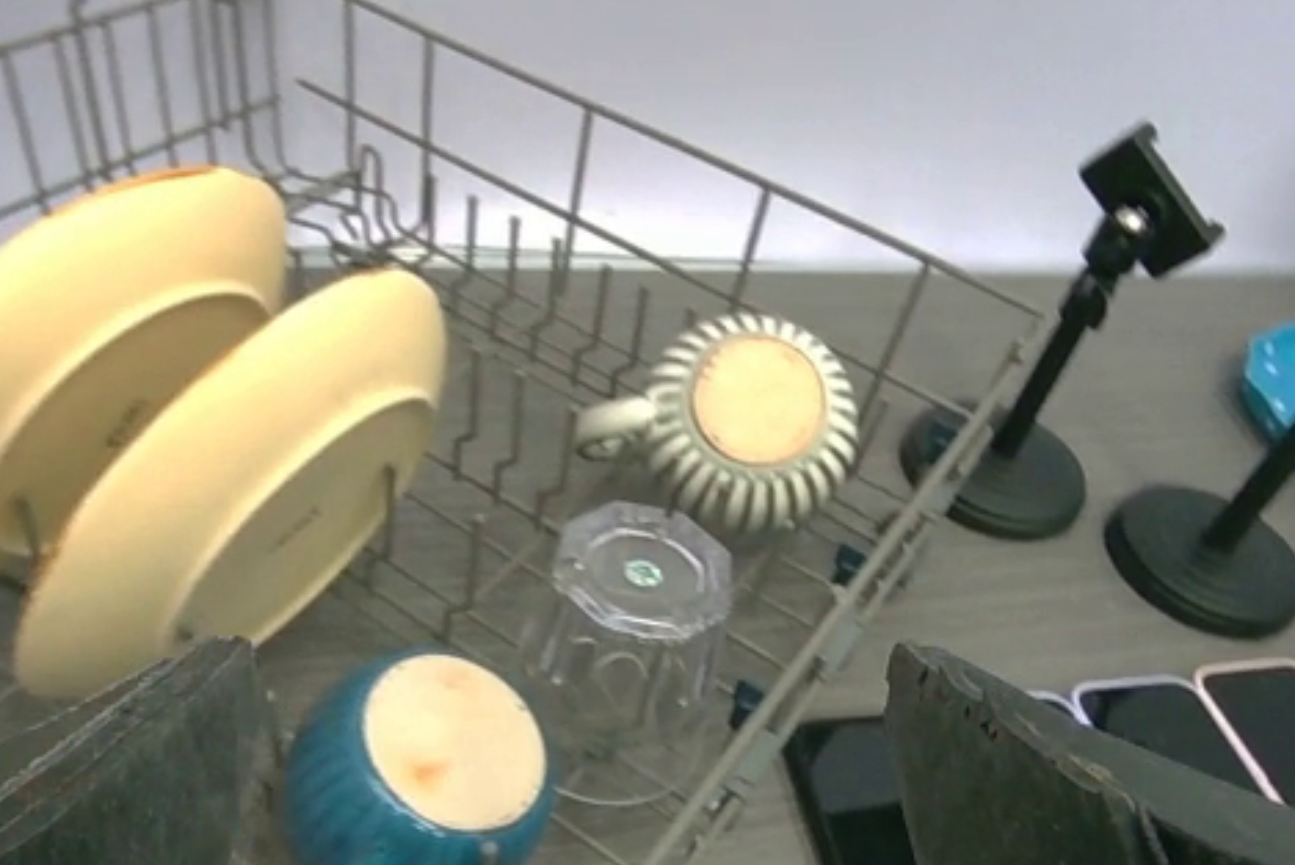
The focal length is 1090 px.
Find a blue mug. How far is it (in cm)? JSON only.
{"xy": [418, 766], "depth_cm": 32.4}
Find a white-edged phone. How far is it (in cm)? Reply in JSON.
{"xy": [1271, 706], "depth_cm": 54.5}
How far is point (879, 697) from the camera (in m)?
0.523
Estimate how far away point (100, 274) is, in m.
0.341
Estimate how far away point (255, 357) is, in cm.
30.5
